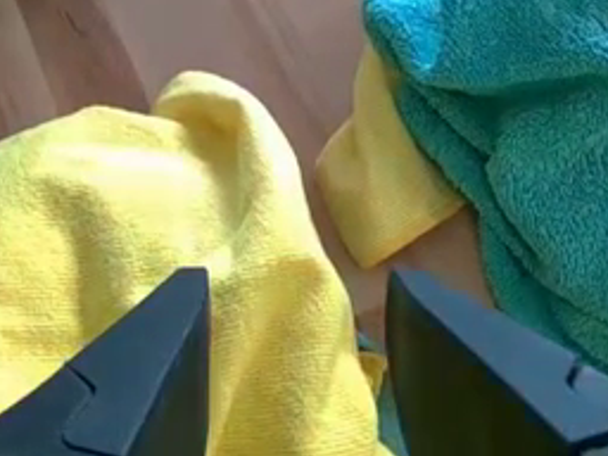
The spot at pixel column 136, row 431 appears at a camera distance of 62 millimeters.
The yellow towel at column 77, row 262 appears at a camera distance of 282 millimeters.
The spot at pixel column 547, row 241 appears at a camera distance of 344 millimeters.
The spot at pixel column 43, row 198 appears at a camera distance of 289 millimeters.
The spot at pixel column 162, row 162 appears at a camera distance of 316 millimeters.
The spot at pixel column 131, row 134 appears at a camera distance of 326 millimeters.
